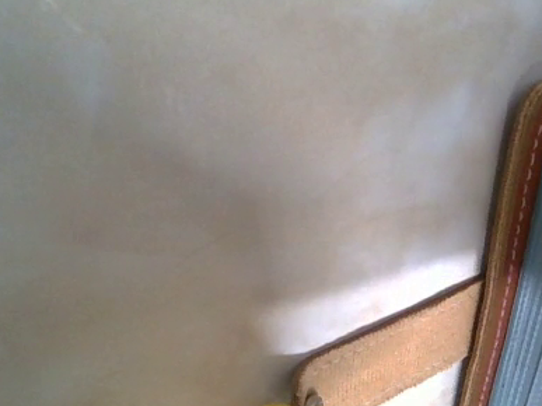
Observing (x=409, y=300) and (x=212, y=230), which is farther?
(x=409, y=300)

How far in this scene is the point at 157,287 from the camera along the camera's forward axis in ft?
0.242

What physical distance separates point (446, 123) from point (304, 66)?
1.18 inches

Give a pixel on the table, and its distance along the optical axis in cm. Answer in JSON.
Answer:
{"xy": [139, 105], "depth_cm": 6.2}

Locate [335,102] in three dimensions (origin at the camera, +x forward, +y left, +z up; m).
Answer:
(0.076, -0.009, 0.014)

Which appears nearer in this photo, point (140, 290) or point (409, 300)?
point (140, 290)

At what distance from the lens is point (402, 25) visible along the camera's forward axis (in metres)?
0.076

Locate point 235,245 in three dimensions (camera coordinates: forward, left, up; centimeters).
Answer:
(7.7, 0.5, -0.6)

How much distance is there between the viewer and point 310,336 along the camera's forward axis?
0.094m

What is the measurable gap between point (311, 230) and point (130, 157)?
3.1 centimetres

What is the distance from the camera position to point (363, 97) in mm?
78

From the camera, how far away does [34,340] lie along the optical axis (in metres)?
0.068

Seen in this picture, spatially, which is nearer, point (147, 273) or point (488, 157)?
point (147, 273)

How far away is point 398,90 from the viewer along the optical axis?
0.081 m

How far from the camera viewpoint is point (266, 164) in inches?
2.93

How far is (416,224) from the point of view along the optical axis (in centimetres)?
9.5

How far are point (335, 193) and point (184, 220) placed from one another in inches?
0.94
